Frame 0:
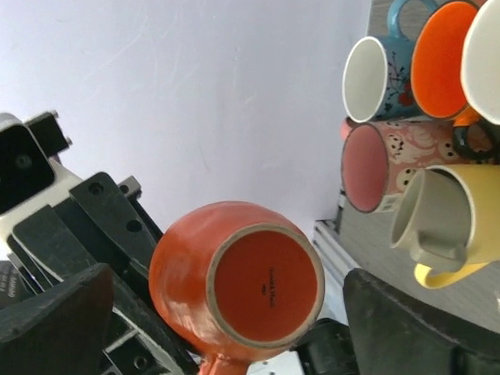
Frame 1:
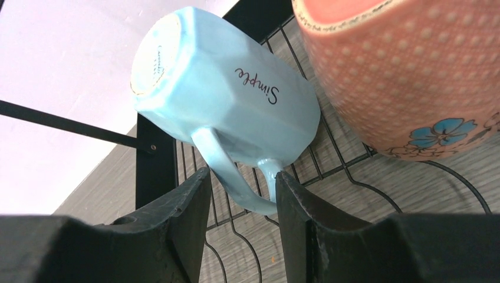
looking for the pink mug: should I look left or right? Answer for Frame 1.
right

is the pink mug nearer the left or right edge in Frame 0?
right

